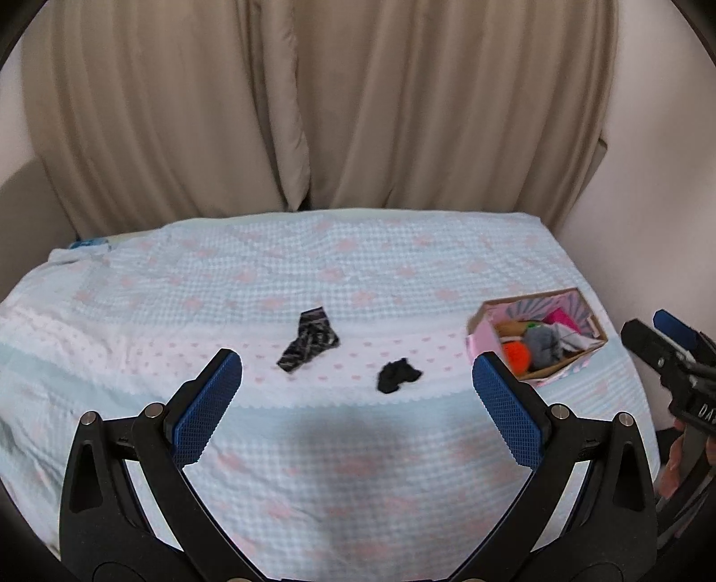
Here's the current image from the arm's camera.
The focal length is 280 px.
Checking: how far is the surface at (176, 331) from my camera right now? approximately 52.0 centimeters
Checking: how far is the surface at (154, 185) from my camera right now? approximately 65.8 centimeters
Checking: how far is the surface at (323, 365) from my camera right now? approximately 51.0 centimeters
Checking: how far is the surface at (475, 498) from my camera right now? approximately 33.0 centimeters
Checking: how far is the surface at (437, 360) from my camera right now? approximately 53.2 centimeters
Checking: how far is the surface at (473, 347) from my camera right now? approximately 53.6 centimeters
